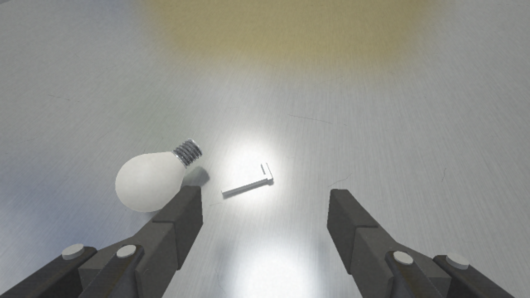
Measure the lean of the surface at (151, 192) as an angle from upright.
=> 31 deg.
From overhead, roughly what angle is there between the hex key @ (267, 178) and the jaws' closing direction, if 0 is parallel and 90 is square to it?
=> 20 deg.
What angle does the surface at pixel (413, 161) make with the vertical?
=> 90 deg.
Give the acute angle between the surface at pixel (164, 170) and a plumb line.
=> 41 deg.
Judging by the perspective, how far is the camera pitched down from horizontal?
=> 52 deg.
